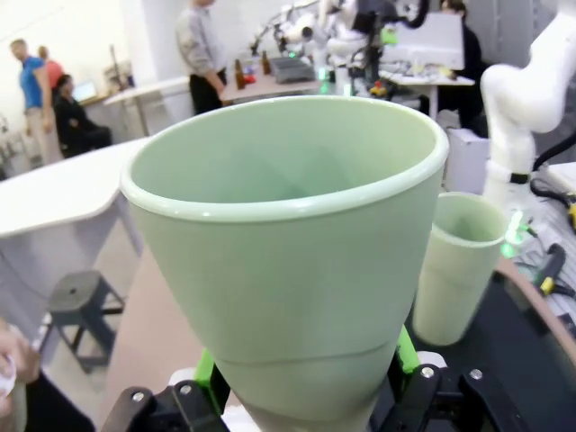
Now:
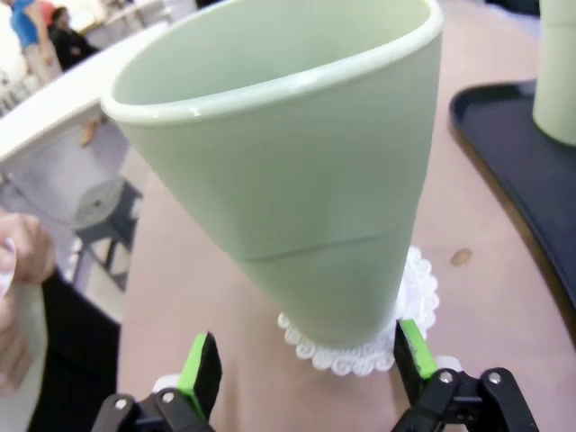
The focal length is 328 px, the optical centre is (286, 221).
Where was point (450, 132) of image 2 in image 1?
hidden
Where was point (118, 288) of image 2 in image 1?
[82, 369]
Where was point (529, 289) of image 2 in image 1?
out of view
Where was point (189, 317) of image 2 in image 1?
out of view
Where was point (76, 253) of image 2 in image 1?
[46, 325]
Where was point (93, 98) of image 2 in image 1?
[81, 213]
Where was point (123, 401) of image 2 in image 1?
on the gripper
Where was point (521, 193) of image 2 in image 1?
hidden
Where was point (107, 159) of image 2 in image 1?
[87, 240]
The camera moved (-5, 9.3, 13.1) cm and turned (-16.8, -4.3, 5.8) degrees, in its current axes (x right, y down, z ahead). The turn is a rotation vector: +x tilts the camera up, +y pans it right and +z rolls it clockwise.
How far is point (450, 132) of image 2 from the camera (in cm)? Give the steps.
Same point in image 1: hidden, so can't triangulate
Depth by eye ≈ 25.6 cm
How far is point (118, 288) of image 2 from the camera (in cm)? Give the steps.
Same point in image 1: (82, 369)
Lens distortion: too large to triangulate
Depth by eye ≈ 138.7 cm
